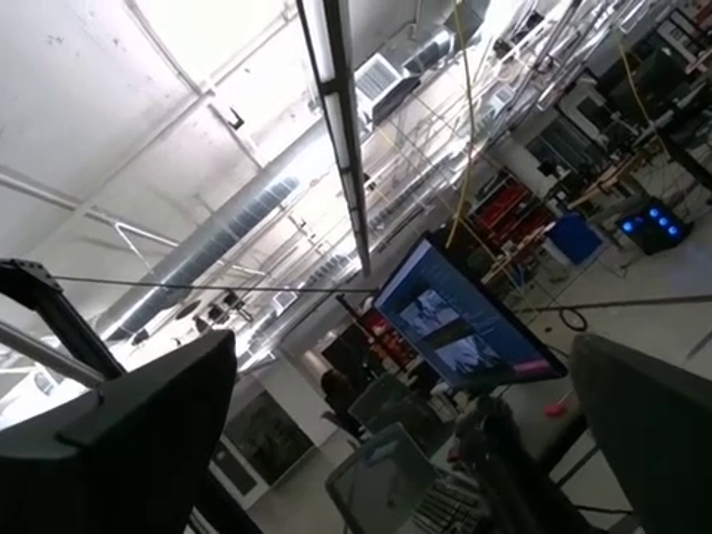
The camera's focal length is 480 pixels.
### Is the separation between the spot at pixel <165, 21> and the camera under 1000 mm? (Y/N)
N

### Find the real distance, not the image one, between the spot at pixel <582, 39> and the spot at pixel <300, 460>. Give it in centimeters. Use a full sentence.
The 3D distance between the spot at pixel <582, 39> and the spot at pixel <300, 460> comes to 524.4 cm.

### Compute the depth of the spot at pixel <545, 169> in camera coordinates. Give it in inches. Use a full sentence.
The camera sees the spot at pixel <545, 169> at a depth of 206.5 in.

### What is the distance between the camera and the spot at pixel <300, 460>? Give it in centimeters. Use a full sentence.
The z-distance from the camera to the spot at pixel <300, 460> is 478.4 cm.

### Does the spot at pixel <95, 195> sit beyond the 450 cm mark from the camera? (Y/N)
N

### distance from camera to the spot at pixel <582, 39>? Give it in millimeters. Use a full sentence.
In camera coordinates, the spot at pixel <582, 39> has a depth of 5077 mm.

